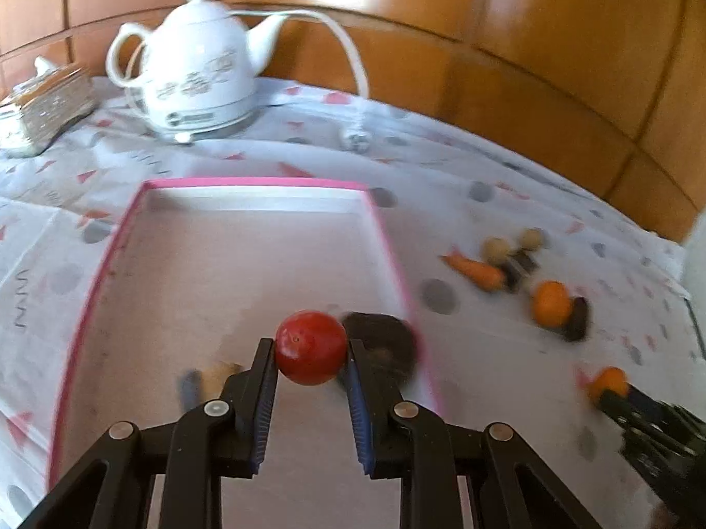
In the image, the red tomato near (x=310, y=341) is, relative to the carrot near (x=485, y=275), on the left.
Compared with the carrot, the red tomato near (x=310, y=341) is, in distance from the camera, closer.
